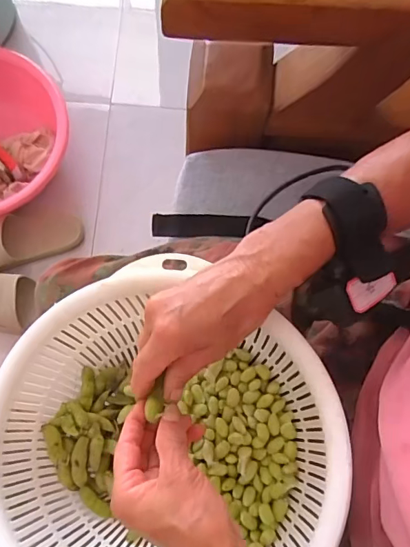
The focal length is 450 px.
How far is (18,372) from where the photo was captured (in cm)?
34.6

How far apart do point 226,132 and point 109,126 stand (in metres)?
0.53

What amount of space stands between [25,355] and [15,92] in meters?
0.76

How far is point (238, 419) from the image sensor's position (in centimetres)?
36.0

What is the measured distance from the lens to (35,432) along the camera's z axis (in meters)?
0.37

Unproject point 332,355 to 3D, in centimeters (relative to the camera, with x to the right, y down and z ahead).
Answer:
(9.7, 6.7, 35.2)

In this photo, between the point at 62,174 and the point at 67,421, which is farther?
the point at 62,174

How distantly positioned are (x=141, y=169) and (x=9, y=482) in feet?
2.55

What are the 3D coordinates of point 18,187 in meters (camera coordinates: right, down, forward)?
(-0.353, -0.150, 0.854)

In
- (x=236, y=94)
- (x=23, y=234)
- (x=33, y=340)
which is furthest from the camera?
(x=23, y=234)

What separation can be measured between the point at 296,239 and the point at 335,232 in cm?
2.6

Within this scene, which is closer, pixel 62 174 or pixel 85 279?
pixel 85 279

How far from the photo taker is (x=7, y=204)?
2.694 ft

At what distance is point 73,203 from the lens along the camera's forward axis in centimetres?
93.8

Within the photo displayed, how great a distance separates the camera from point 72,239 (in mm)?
904

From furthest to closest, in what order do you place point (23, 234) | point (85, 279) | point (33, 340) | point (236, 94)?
point (23, 234) > point (236, 94) > point (85, 279) > point (33, 340)

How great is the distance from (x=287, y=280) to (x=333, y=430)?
0.11 metres

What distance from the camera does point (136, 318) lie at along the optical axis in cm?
39.1

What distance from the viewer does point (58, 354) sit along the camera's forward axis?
374mm

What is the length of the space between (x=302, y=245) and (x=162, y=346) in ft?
0.36

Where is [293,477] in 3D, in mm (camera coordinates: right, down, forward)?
(69, 164, 344)

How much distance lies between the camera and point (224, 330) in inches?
11.57

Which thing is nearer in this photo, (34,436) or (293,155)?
(34,436)
